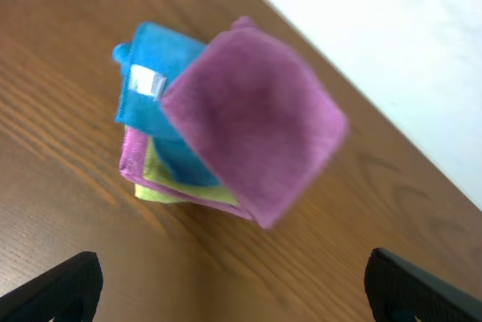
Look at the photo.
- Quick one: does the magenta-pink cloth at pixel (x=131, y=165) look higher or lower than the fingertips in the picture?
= Higher
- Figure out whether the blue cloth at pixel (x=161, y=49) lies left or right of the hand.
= left
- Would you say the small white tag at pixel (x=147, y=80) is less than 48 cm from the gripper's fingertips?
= Yes
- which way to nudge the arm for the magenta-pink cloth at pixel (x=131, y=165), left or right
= left
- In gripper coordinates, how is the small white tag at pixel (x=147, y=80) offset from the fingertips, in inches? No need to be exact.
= left by 3, up by 1 and forward by 7
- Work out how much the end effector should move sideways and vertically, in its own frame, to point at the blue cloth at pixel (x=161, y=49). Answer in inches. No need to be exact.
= left by 2 and up by 2
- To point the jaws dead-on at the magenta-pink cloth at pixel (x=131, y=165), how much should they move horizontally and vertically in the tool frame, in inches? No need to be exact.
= left by 3 and down by 2
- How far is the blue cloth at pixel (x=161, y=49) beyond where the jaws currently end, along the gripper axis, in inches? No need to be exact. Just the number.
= 8
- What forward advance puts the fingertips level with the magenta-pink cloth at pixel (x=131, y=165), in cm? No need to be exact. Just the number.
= 16
